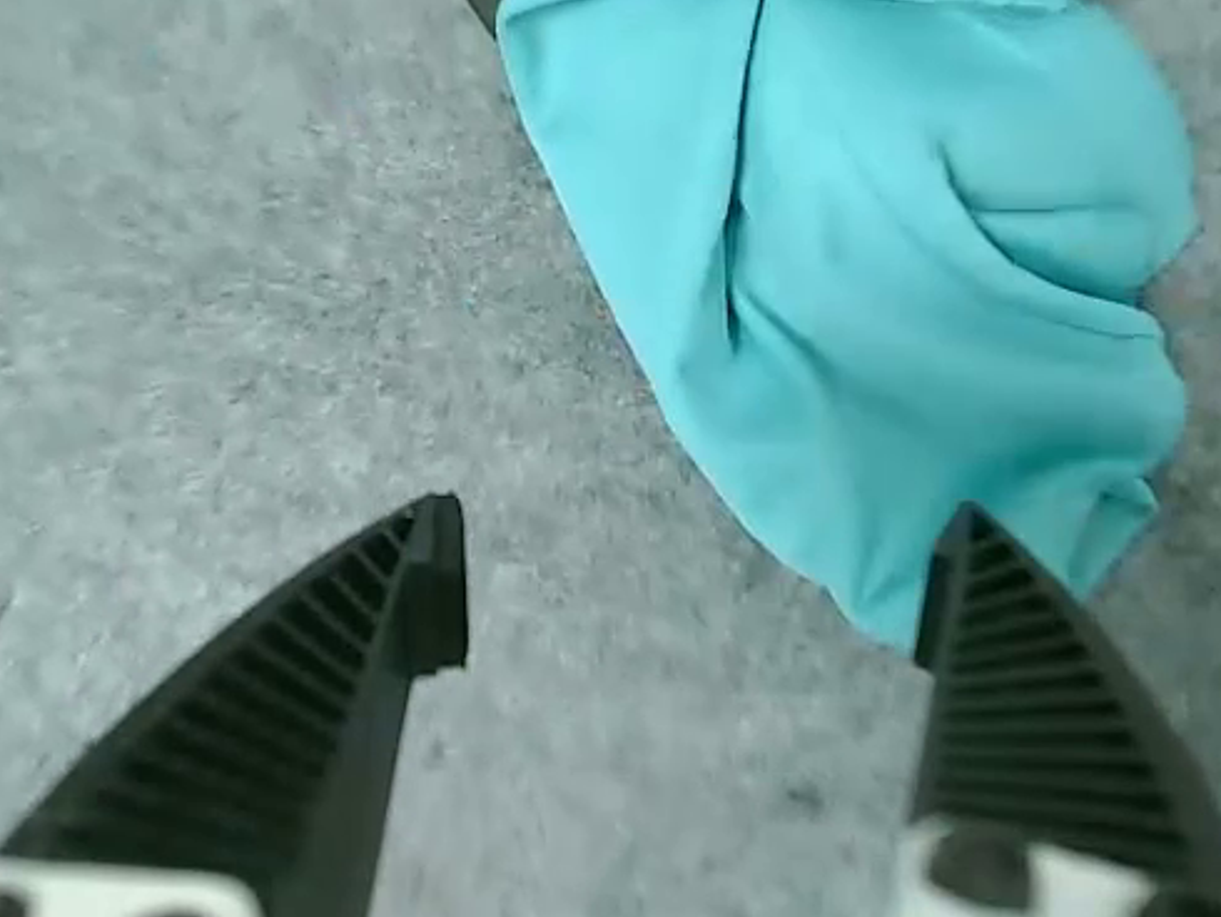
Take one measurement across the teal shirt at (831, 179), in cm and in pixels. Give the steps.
Actual size: about 14.0 cm
Edge pixels: (578, 240), (1172, 98)
Size in the image = sqrt((1172 - 578)^2 + (240 - 98)^2) = 611 px
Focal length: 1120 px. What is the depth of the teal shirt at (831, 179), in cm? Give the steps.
Depth = focal length * actual size / size in the image = 1120 * 14.0 / 611 = 25.7 cm
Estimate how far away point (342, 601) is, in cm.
11.2
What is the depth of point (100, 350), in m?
0.310
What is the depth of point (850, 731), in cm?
26.9
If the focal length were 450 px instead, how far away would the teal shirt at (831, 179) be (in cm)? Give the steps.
Depth = focal length * actual size / size in the image = 450 * 14.0 / 611 = 10.3 cm
